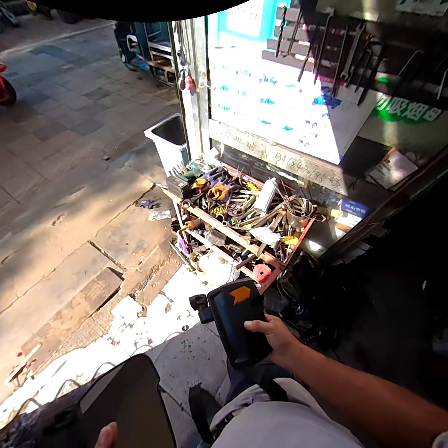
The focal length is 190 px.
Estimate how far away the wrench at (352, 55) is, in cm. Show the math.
Edges: (362, 23), (342, 81)
Real span across the view ≈ 17.3 cm
Span in the image = √((362 − 342)² + (81 − 23)²) = 61 px
Distance = focal length × real span / span in the image = 190 × 17.3 / 61 = 53.9 cm
